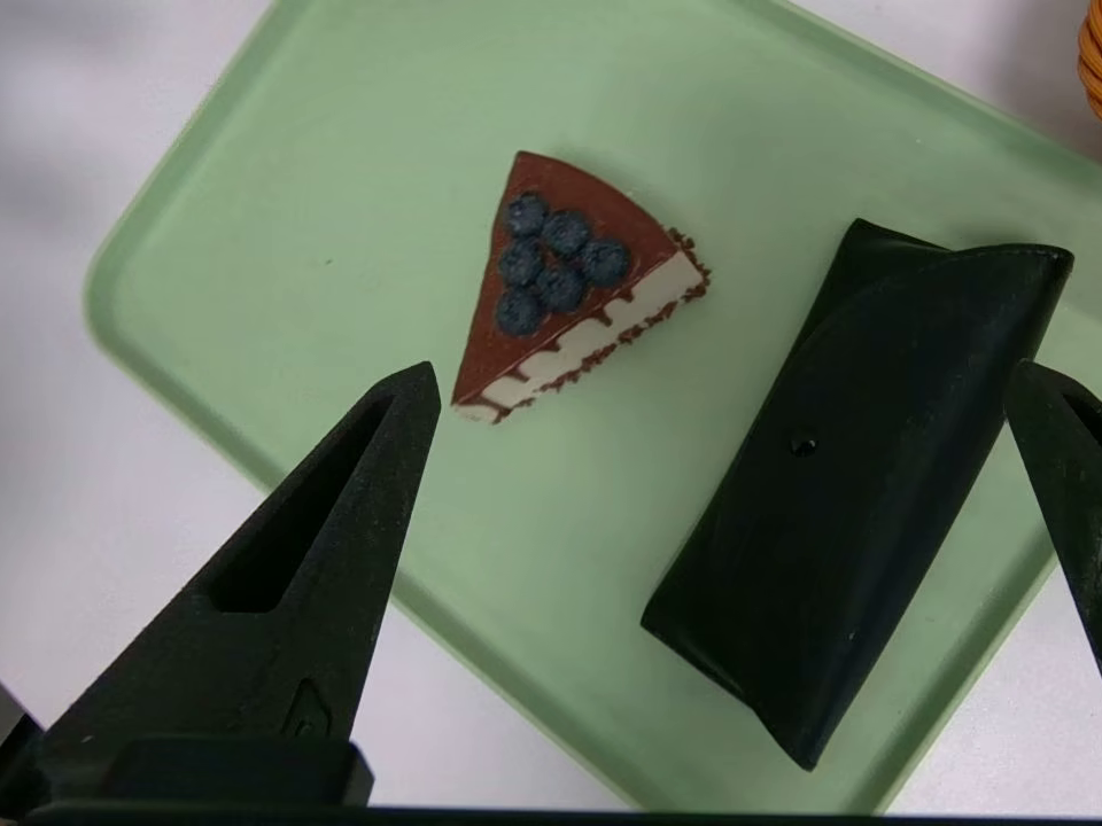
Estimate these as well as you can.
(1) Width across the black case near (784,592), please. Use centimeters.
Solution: About 6.7 centimeters.
